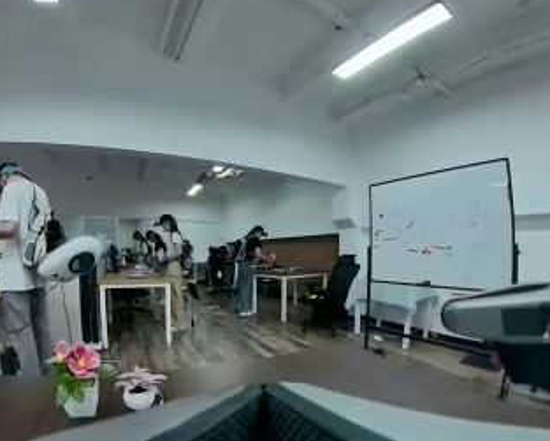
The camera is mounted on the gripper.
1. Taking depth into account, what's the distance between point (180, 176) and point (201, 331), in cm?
It's about 328.5cm.
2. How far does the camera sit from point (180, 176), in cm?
I'd estimate 520.5cm.
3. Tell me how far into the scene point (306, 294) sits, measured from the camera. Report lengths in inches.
About 149.6in from the camera.
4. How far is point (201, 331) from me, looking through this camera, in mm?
Depth: 3110mm.
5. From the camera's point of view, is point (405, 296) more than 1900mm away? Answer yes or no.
Yes
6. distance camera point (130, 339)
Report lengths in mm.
2562mm or so.
